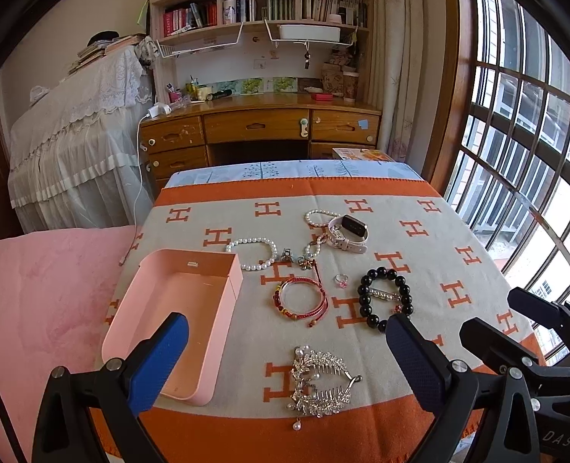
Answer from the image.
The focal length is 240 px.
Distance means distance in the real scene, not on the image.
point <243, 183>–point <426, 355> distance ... 19.1 inches.
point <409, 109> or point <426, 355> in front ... Point <426, 355>.
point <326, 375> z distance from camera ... 8.2 inches.
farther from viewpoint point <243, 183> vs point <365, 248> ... Point <243, 183>.
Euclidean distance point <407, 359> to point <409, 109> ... 45.0 inches.
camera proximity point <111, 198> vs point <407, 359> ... Point <407, 359>.
